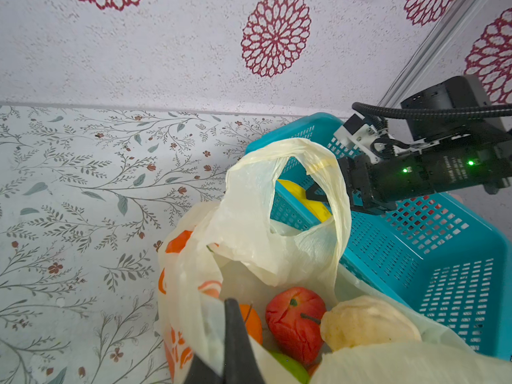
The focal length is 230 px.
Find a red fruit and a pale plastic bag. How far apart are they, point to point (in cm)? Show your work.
Red fruit: pixel (296, 331), depth ≈ 23.4 cm
Pale plastic bag: pixel (290, 253), depth ≈ 26.3 cm
Gap in the image plane ≈ 6.8 cm
Depth gap = 26.3 - 23.4 = 2.9 cm
Straight-line distance = sqrt(gap in the image plane^2 + depth gap^2) = sqrt(6.8^2 + 2.9^2) = 7.4 cm
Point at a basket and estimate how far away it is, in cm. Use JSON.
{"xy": [427, 253], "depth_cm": 40.4}
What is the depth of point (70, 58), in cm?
44.8
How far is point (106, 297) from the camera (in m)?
0.27
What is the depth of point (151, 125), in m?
0.49
